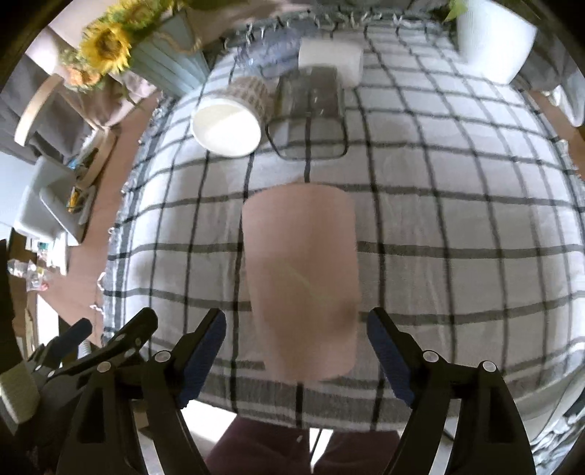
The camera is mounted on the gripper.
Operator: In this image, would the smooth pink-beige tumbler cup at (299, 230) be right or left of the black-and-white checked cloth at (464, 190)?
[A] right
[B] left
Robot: [B] left
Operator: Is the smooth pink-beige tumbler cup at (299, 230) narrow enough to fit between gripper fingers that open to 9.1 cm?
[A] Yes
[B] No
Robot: [A] Yes
